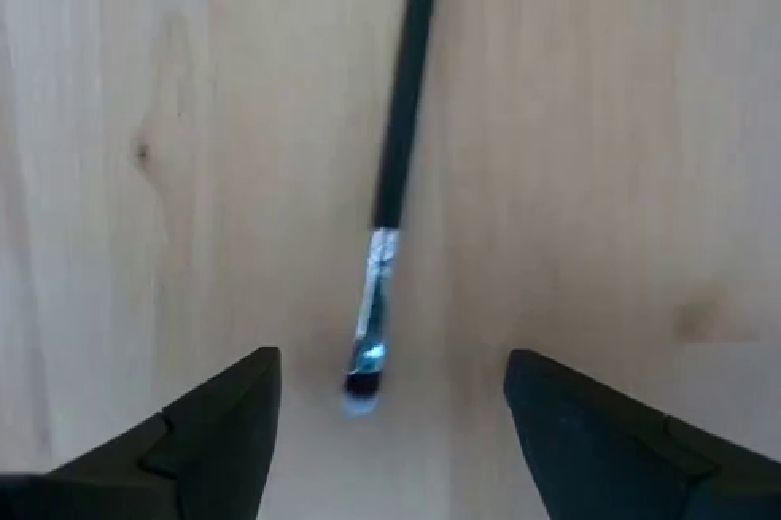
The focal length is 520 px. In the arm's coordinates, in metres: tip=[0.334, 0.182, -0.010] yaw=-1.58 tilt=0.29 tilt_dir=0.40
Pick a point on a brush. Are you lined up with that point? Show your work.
Brush: pixel (363, 379)
Where the gripper would land: (401, 368)
Error right in the image ≈ -0.008 m
Error up in the image ≈ -0.003 m
Image right, in the arm's axes = (cos(yaw), sin(yaw)) = (cos(-1.58), sin(-1.58)) = (-0.009, -1.000)
Image up, in the arm's axes = (-sin(yaw), cos(yaw)) = (1.000, -0.009)
Move = error right × image right + error up × image up = -0.008 × (-0.009, -1.000) + (-0.003) × (1.000, -0.009) = (-0.003, 0.008) m
Goal = tip + move = (0.334, 0.182) + (-0.003, 0.008) = (0.331, 0.190) m
Length of the move = √((-0.003)² + 0.008²) = 0.009 m
Lined up (within 0.02 m)? 0.009 < 0.02, so yes
